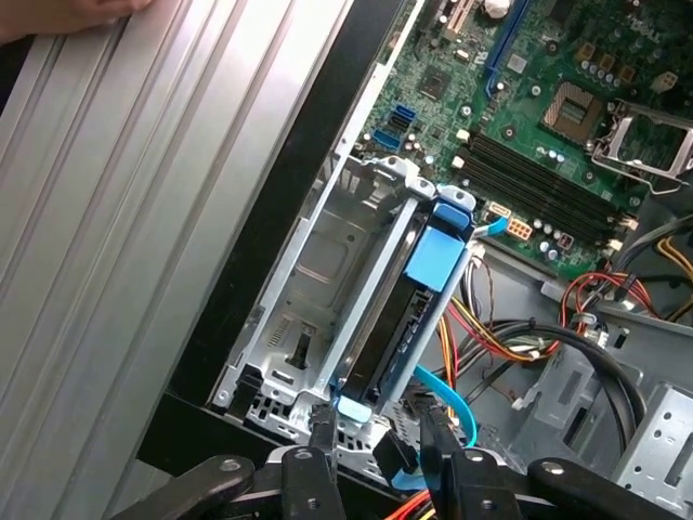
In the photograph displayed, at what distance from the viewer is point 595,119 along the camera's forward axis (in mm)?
340

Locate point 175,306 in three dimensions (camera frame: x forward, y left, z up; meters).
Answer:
(0.359, 0.143, -0.034)

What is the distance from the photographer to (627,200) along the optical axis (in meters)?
0.346

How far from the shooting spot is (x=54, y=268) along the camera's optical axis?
1.165 feet

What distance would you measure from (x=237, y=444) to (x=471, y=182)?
25.7 cm

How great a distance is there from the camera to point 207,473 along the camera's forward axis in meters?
0.096

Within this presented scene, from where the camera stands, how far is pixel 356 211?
35.6 centimetres

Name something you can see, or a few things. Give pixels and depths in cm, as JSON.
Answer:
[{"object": "sheet-metal drive cage", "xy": [314, 282], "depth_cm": 36.0}]

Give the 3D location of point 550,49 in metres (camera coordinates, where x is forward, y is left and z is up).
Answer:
(0.337, -0.162, 0.172)

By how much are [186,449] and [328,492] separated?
0.129 m

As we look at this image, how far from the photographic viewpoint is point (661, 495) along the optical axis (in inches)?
8.35

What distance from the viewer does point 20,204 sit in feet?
1.150

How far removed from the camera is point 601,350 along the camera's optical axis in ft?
0.913

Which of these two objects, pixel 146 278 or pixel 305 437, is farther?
pixel 146 278

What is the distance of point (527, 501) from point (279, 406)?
5.18 inches

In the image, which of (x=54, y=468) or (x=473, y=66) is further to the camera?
(x=54, y=468)

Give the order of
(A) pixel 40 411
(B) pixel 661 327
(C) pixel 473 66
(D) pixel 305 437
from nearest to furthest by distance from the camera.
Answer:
(D) pixel 305 437, (B) pixel 661 327, (C) pixel 473 66, (A) pixel 40 411

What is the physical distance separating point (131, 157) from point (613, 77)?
39.6 cm
